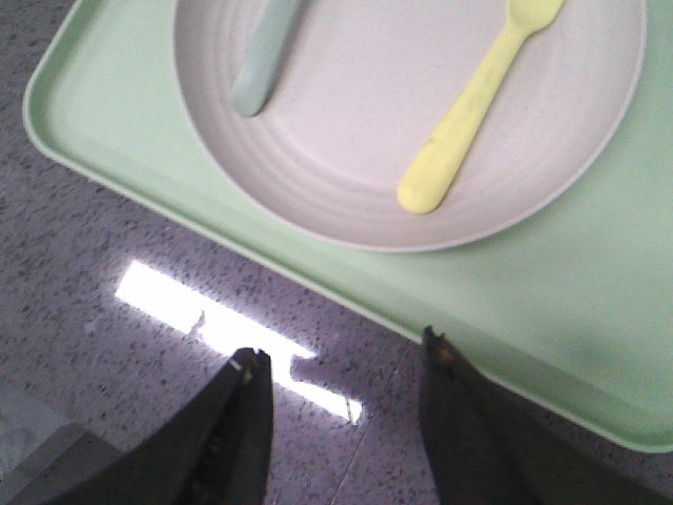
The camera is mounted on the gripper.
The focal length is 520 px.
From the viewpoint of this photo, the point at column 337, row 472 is 25.1 centimetres away.
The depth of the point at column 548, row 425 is 24.5 centimetres.
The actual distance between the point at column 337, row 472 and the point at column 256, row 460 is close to 16.7 centimetres.
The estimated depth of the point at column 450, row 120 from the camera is 25.9 centimetres.
